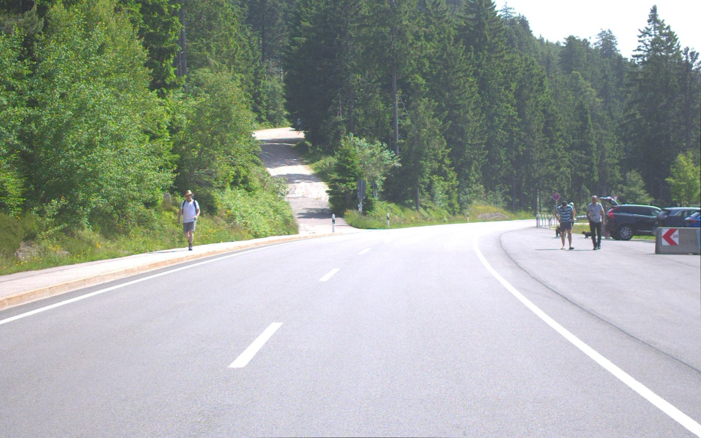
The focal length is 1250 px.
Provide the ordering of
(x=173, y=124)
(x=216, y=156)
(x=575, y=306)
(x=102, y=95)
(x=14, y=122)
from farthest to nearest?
(x=216, y=156) > (x=173, y=124) > (x=102, y=95) > (x=14, y=122) > (x=575, y=306)

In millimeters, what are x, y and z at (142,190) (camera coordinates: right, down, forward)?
(-6010, -690, 36620)

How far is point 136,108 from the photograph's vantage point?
1369 inches

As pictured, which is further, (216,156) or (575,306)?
(216,156)

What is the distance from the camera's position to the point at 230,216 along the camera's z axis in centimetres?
5504

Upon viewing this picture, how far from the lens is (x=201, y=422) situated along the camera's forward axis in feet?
28.0

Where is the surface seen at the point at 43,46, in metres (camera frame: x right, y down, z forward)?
(-9.32, -5.10, 38.23)

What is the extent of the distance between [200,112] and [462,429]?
155 ft

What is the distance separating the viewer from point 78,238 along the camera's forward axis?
3240cm

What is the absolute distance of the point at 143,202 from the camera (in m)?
37.9

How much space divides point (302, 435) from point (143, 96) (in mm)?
28060

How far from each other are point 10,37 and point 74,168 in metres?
6.05

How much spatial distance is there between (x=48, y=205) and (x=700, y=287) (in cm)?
1748

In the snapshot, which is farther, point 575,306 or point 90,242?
point 90,242

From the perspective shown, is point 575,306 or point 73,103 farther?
point 73,103

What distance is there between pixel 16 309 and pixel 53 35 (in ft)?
75.2

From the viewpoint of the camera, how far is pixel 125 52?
3477 centimetres

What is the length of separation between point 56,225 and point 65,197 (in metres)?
2.43

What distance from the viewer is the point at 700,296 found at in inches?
810

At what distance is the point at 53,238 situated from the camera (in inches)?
1236

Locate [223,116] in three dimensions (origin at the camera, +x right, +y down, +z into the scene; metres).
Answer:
(-5.38, -4.22, 54.28)

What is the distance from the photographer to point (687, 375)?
11.2m

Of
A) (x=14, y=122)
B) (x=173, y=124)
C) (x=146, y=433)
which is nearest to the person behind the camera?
(x=146, y=433)
